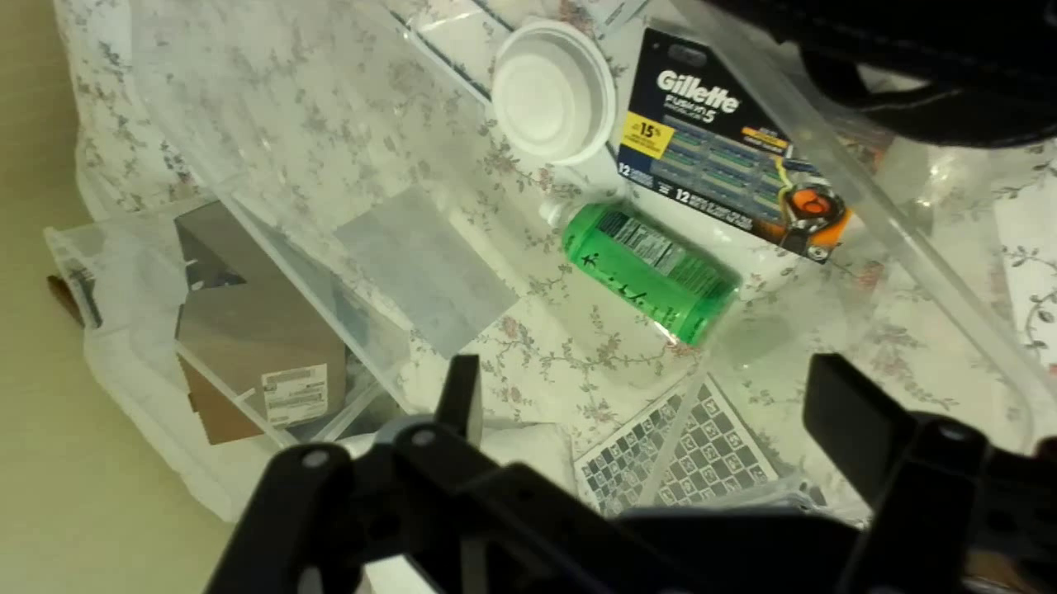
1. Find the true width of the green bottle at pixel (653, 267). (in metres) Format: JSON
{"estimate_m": 0.070}
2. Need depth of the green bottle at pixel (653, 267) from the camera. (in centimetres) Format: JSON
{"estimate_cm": 50.8}
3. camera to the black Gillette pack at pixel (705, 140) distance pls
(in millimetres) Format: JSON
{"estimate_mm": 450}
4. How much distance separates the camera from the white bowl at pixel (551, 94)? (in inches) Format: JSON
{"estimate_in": 19.6}
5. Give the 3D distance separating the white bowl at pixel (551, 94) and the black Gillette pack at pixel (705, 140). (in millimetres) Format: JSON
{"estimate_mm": 133}
